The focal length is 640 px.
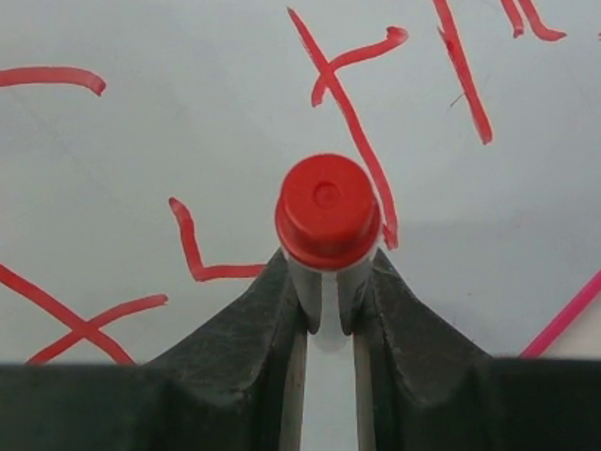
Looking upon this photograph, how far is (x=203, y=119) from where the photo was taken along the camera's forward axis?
15.1 cm

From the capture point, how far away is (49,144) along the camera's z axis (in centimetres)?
14.4

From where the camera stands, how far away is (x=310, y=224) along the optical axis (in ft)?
0.233

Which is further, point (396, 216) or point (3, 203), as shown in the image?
point (396, 216)

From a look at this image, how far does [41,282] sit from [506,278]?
0.127 metres

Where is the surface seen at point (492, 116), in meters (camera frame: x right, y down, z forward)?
(0.053, -0.030, 0.171)

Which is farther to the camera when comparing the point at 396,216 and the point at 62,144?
the point at 396,216

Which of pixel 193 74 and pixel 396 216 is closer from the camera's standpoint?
pixel 193 74

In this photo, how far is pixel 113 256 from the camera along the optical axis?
6.16 inches

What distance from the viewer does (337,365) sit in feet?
0.605

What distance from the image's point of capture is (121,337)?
16.4 cm

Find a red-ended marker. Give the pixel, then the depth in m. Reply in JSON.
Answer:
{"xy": [328, 210], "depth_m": 0.071}

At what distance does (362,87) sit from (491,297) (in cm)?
7.7

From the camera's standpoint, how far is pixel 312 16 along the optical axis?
0.494 feet

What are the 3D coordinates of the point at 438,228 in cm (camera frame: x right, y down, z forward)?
(3.9, 0.1, 17.8)

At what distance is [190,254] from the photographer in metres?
0.162

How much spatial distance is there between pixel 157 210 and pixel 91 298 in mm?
27

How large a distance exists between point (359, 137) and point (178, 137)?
0.149ft
